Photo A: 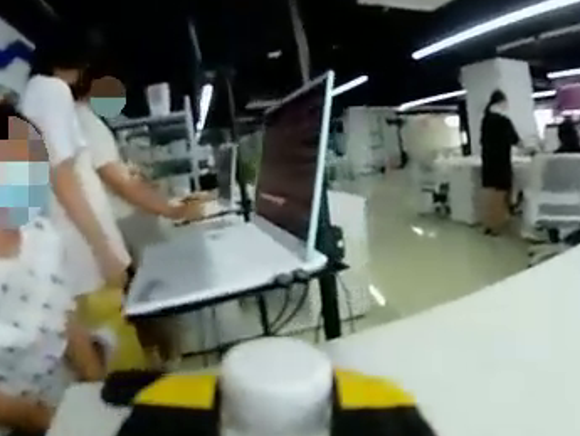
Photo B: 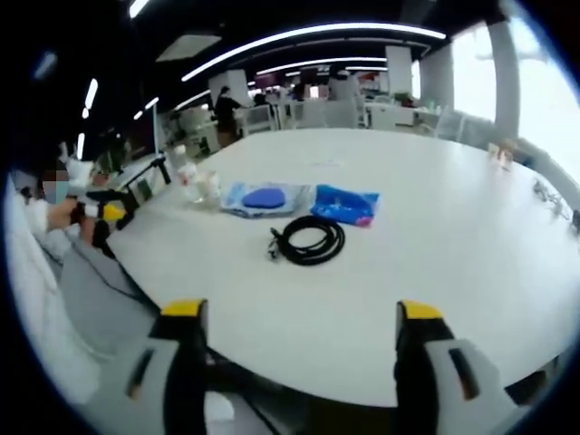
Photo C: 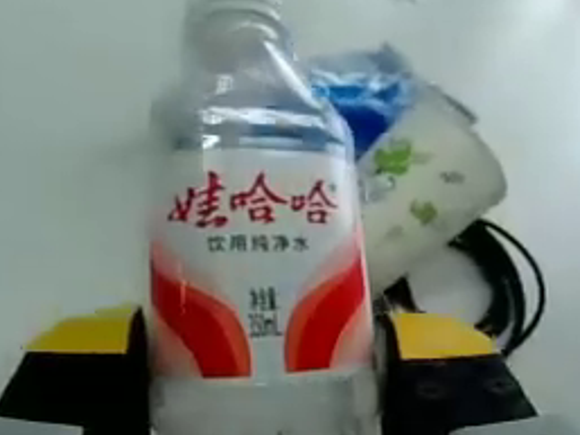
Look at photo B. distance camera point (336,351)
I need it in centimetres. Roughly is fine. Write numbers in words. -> eighteen centimetres
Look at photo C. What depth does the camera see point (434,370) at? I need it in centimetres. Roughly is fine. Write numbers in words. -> nine centimetres
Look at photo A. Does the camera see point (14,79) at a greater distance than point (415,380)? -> yes
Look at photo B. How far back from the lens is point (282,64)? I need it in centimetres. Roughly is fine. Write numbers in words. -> four hundred eighteen centimetres
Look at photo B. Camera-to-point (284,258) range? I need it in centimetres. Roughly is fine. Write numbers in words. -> thirty-one centimetres
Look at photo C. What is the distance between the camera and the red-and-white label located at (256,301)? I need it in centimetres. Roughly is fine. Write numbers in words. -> nine centimetres
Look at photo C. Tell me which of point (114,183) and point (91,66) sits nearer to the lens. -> point (114,183)
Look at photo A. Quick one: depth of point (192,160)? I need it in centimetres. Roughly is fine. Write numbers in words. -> four hundred eighty-three centimetres
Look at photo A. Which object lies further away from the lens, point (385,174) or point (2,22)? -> point (385,174)
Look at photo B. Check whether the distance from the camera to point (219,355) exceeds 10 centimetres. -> yes
